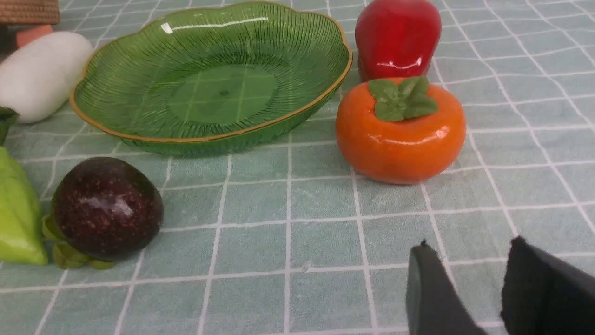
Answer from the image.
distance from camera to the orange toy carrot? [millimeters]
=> The camera can't see the orange toy carrot from here.
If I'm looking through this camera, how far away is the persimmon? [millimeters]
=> Around 270 millimetres.
